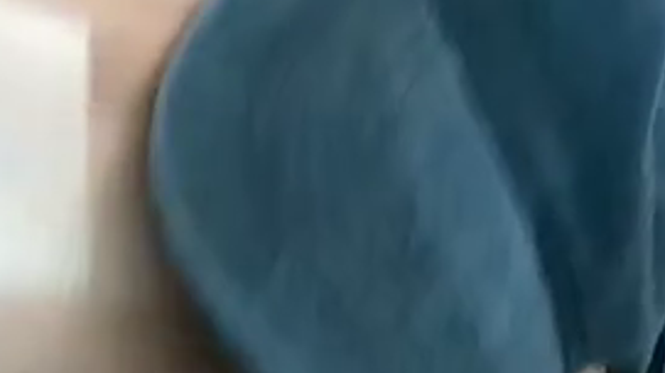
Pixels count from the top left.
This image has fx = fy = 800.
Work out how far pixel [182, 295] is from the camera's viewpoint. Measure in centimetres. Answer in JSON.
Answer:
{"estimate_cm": 13.5}
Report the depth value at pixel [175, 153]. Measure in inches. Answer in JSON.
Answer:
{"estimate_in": 5.2}
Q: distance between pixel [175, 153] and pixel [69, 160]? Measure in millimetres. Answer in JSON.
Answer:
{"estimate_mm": 19}
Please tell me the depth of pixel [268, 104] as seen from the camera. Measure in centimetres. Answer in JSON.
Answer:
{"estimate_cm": 14.9}
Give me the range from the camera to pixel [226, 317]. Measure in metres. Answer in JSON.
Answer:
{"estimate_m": 0.135}
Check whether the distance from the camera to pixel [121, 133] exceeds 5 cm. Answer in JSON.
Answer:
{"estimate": true}
